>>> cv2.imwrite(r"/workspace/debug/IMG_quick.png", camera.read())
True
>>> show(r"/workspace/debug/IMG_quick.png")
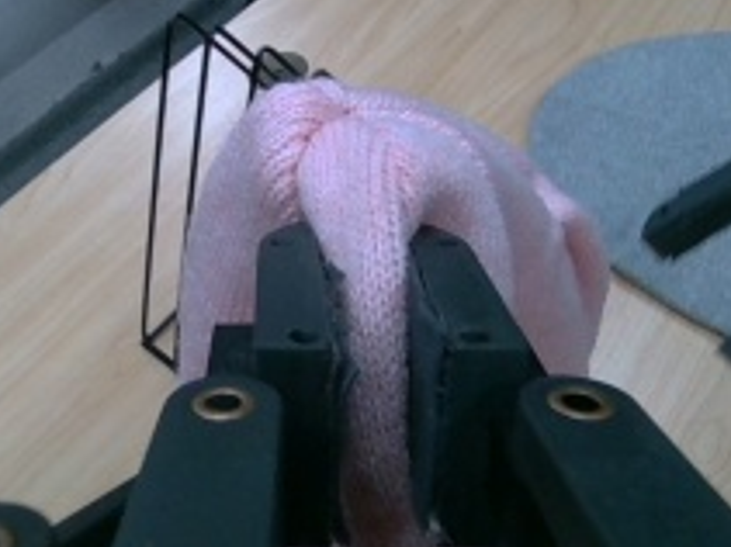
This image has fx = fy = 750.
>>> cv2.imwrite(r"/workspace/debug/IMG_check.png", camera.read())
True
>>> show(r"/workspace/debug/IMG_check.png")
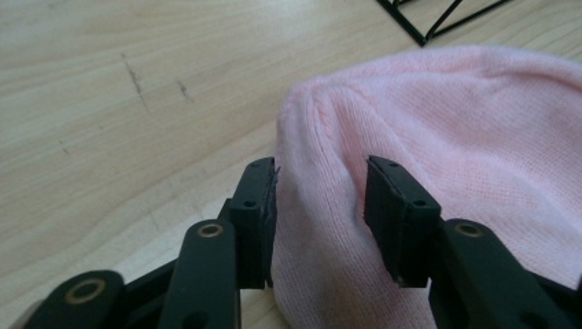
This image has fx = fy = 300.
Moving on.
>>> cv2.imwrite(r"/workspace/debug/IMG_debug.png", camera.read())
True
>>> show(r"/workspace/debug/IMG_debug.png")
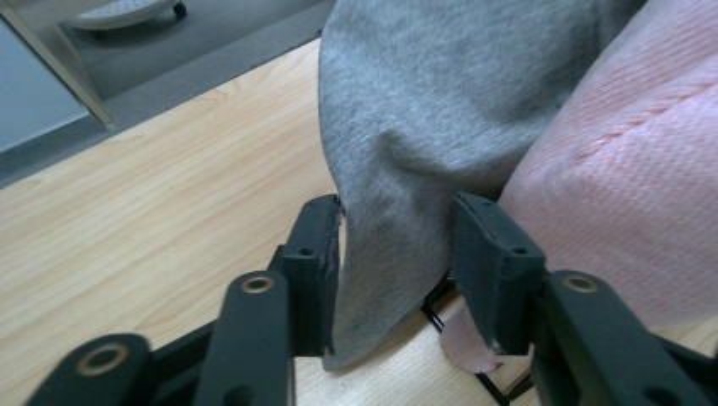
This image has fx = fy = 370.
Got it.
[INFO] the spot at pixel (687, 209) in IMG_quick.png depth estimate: 27.3 centimeters
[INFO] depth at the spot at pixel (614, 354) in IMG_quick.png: 41.9 centimeters
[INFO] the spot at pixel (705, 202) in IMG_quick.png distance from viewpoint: 27.1 centimeters
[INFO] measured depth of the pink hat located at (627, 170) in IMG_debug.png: 8.5 centimeters
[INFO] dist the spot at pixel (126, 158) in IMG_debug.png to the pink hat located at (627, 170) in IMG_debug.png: 34.3 centimeters
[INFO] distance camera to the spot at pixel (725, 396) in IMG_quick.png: 39.9 centimeters
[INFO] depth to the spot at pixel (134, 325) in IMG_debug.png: 22.6 centimeters
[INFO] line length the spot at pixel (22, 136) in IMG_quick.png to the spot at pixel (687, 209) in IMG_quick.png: 148.1 centimeters
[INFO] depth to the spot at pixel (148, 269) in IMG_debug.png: 24.8 centimeters
